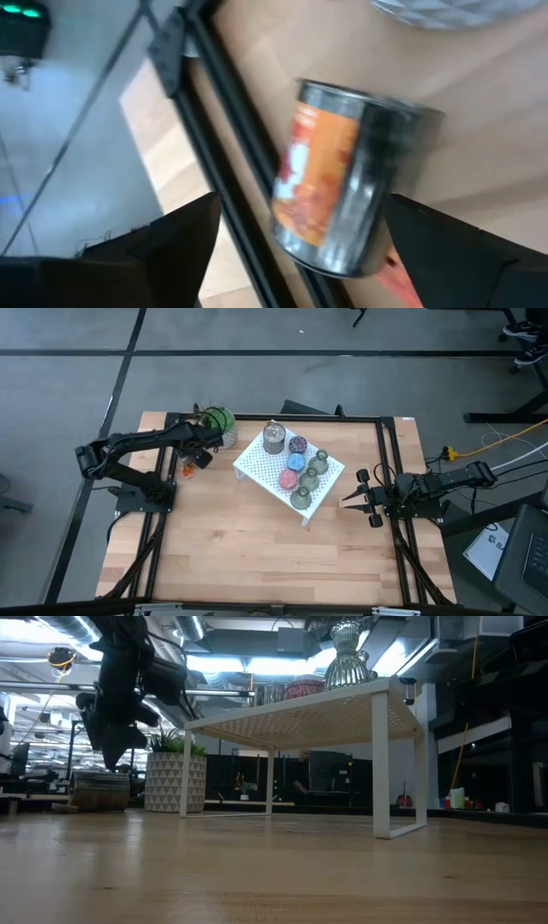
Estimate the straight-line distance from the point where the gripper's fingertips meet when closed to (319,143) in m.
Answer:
0.034

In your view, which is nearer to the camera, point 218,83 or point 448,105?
point 448,105

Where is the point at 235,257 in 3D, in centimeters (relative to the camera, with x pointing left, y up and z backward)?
(4.3, -10.3, -28.5)

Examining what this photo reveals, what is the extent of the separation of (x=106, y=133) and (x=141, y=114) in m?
2.309

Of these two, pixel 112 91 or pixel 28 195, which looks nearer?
pixel 112 91

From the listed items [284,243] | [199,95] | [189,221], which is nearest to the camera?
[189,221]

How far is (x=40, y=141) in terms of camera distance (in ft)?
10.466

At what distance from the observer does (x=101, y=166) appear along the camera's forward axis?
94.86 inches

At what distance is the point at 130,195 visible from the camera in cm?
217.7

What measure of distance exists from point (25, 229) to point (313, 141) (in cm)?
490.5

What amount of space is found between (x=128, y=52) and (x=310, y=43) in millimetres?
2140

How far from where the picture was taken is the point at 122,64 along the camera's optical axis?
200.9 centimetres

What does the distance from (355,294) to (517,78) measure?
0.176 meters

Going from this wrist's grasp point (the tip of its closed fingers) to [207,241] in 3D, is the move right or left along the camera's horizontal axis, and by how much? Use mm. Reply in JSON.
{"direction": "left", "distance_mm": 33}

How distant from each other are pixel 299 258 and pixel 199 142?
0.168m

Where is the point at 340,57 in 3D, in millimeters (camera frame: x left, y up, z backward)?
(-46, 71, -197)

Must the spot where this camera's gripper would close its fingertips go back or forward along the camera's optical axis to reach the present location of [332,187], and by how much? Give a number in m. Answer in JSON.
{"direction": "forward", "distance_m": 0.021}

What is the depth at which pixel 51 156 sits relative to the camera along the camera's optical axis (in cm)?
305.8

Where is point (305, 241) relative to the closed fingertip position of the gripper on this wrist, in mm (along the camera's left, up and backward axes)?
(-5, -24, -31)

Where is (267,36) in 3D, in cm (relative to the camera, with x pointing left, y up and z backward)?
(0.7, 10.0, -23.0)

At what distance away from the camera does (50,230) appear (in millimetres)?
3383

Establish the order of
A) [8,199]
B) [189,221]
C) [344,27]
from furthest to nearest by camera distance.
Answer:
[8,199] > [344,27] > [189,221]

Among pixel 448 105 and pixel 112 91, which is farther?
pixel 112 91

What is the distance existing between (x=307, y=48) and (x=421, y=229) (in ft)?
0.545

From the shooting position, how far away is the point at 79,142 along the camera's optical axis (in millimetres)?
2602

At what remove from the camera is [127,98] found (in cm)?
36.1

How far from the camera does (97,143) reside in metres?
2.392
